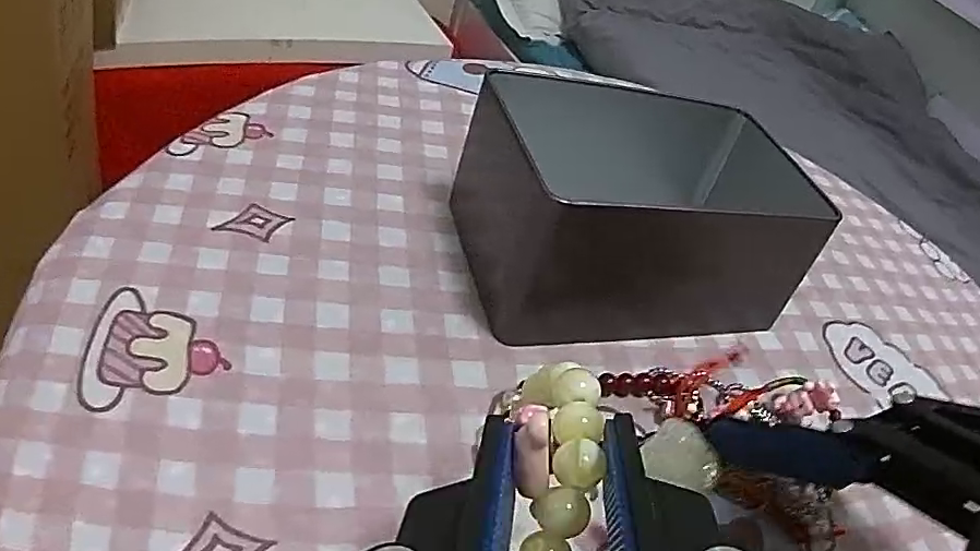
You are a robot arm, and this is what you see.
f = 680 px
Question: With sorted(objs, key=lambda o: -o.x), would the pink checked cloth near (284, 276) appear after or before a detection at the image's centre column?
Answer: after

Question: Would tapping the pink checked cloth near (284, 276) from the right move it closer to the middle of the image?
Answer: no

